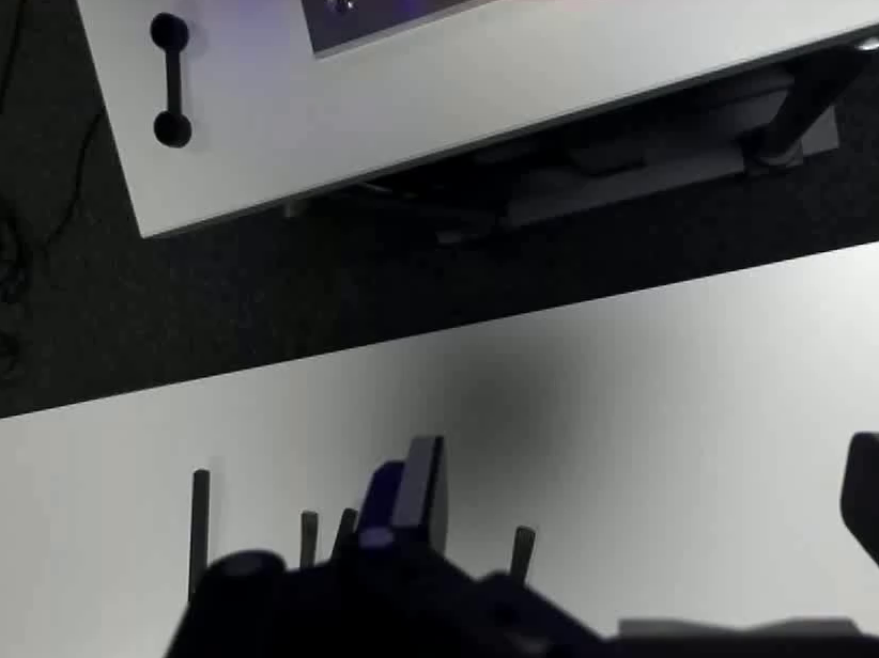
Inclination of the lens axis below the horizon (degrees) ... 70
